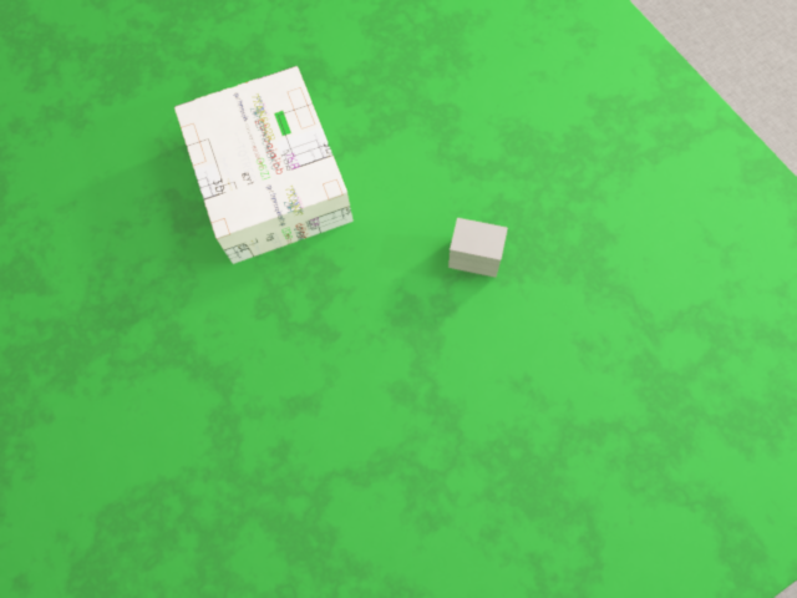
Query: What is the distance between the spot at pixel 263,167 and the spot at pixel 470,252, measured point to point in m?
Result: 0.288 metres
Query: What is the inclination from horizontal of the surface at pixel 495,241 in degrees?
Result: 0 degrees
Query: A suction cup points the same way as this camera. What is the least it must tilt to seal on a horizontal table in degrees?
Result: 20 degrees
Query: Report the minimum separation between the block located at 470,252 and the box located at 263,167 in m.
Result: 0.143 metres
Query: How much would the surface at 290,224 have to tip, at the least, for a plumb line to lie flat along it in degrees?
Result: 0 degrees
